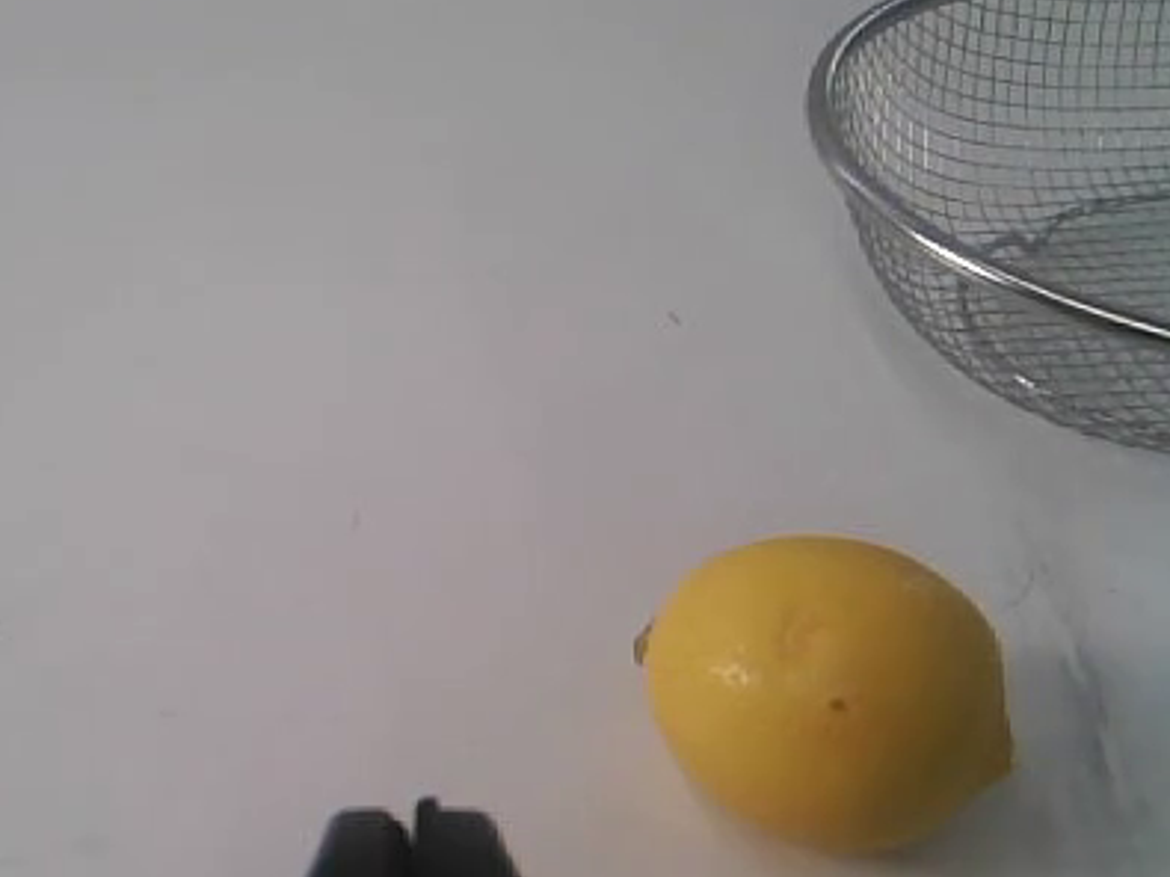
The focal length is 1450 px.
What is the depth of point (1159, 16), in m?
0.445
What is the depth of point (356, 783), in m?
0.281
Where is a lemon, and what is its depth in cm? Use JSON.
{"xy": [827, 688], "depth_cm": 23.6}
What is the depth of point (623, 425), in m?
0.369
